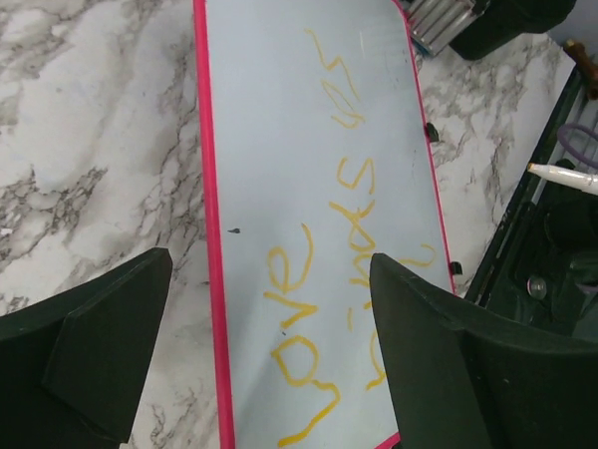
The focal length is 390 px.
To hold on to the marker near <572, 179> for as long as possible while panning, which way should the camera go, right or left?
(A) right (B) left
=> A
Drag the marker near <572, 179> horizontally toward the nearest side edge of the frame. Which of its sides is at the front, left or right?
(A) left (B) right
=> B
